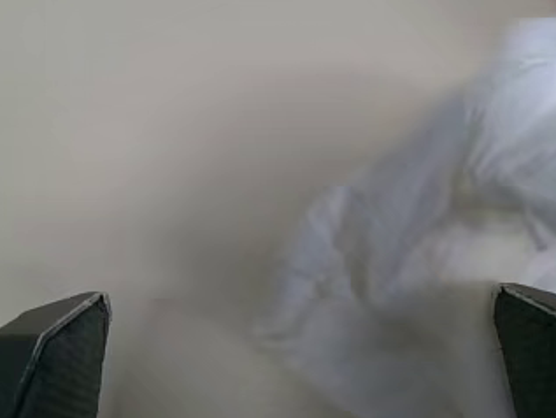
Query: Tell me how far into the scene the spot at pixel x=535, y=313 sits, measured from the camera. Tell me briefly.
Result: The depth of the spot at pixel x=535, y=313 is 8.7 centimeters.
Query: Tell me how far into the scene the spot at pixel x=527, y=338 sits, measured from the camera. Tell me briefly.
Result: The depth of the spot at pixel x=527, y=338 is 8.8 centimeters.
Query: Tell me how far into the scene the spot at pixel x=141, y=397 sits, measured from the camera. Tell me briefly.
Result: The depth of the spot at pixel x=141, y=397 is 11.1 centimeters.
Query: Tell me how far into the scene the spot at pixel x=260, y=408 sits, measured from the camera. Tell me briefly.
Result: The depth of the spot at pixel x=260, y=408 is 11.1 centimeters.
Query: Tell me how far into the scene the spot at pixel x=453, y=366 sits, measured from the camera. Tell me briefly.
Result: The depth of the spot at pixel x=453, y=366 is 10.2 centimeters.
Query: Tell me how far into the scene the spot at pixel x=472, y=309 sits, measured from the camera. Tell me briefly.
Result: The depth of the spot at pixel x=472, y=309 is 10.0 centimeters.
